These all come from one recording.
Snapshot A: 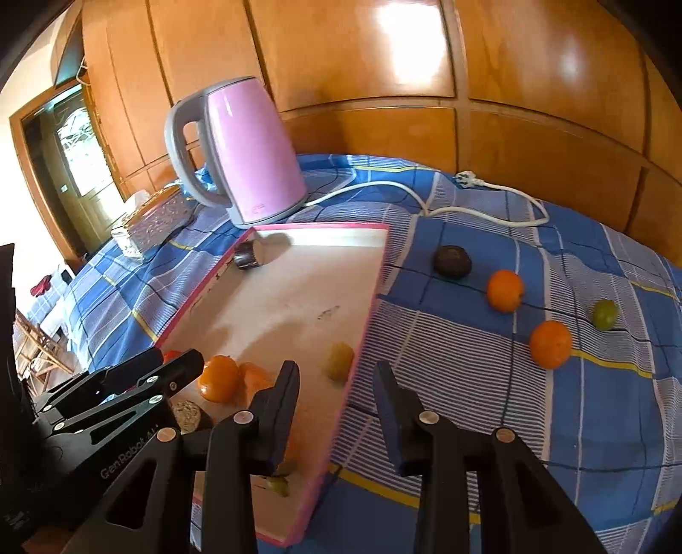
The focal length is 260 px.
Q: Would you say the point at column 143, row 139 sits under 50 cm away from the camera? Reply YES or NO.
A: NO
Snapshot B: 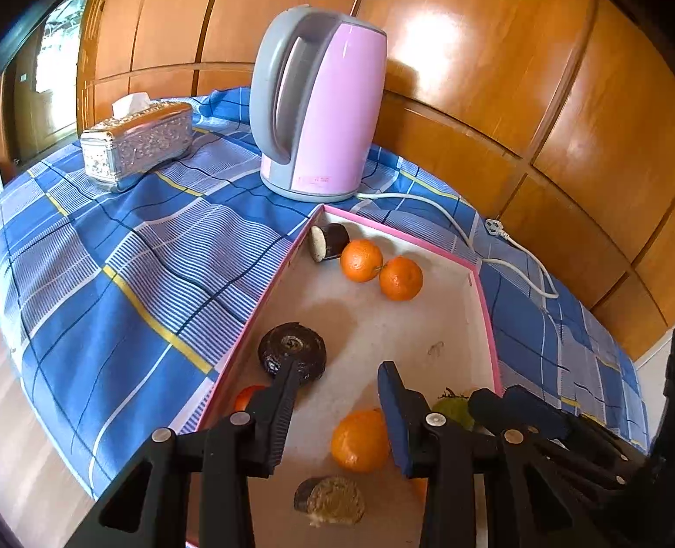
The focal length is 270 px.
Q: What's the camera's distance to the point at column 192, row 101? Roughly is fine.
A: 49 cm
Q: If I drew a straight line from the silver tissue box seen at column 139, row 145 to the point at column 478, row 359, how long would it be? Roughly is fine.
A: 48 cm
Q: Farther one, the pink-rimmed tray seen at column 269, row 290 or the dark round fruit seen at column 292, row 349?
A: the pink-rimmed tray
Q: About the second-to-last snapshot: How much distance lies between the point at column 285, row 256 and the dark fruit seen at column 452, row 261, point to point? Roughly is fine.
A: 20 cm
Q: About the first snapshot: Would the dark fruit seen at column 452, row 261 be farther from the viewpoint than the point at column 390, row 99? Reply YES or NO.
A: NO
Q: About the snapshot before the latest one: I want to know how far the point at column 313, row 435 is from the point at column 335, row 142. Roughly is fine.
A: 51 cm
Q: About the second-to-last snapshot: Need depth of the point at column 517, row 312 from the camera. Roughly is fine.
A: 21 cm
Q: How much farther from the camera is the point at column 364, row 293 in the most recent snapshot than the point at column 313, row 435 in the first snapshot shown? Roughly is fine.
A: 8 cm
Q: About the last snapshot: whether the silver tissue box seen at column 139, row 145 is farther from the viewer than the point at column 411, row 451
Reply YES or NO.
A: YES
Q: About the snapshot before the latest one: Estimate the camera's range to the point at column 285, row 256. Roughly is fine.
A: 32 cm
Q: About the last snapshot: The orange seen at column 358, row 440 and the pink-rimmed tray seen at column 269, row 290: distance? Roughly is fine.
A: 11 cm
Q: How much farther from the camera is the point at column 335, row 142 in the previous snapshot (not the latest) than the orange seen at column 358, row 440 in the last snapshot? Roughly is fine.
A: 35 cm
